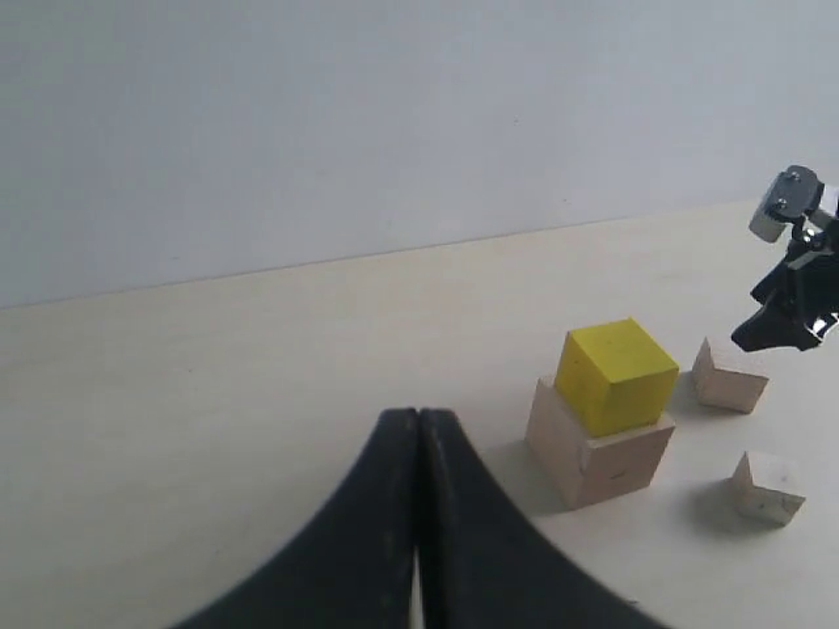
the yellow cube seen at (616, 374) physical width (inches) ... 3.6
the yellow cube seen at (616, 374)–the small cube seen at (767, 485) distance (inches) ... 6.9
the yellow cube seen at (616, 374) depth value (inches) ... 18.2
